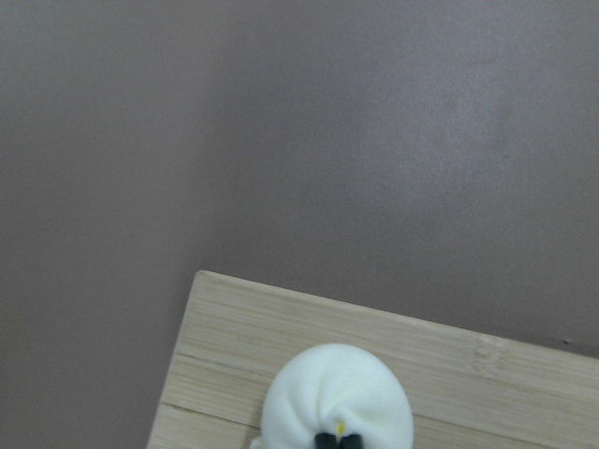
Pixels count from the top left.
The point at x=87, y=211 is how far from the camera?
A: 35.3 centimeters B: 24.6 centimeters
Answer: B: 24.6 centimeters
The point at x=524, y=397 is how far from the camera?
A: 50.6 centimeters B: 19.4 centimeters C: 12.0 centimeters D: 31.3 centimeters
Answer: B: 19.4 centimeters
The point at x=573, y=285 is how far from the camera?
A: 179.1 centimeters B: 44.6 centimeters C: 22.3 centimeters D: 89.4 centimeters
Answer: C: 22.3 centimeters
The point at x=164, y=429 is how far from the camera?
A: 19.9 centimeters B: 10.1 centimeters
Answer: A: 19.9 centimeters
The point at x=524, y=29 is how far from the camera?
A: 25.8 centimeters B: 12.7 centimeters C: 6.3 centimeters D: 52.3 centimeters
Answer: A: 25.8 centimeters
